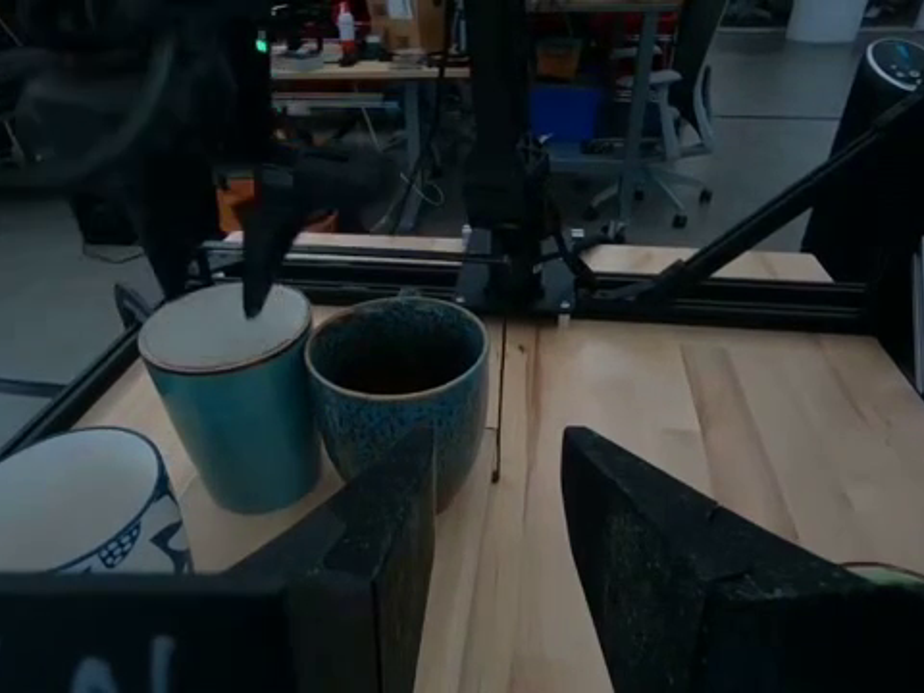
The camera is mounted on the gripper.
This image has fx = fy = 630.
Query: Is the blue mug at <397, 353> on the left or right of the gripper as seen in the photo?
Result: It's left for the blue mug at <397, 353>.
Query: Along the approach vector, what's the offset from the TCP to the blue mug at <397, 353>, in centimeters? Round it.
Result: About 26 centimeters, forward only.
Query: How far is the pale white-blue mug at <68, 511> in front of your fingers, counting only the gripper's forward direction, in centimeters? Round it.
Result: The pale white-blue mug at <68, 511>: 12 centimeters.
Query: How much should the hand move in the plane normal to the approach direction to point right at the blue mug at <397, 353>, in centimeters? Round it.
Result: Go 4 centimeters left and 7 centimeters down.
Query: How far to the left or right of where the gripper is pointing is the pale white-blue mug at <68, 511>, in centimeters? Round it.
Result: 17 centimeters left, more or less.
